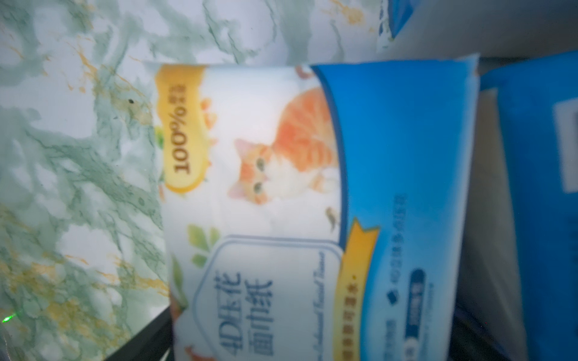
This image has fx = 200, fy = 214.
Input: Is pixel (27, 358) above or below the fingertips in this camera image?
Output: below
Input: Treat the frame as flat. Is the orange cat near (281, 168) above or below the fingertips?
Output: above
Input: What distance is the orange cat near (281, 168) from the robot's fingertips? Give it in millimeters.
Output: 69 mm
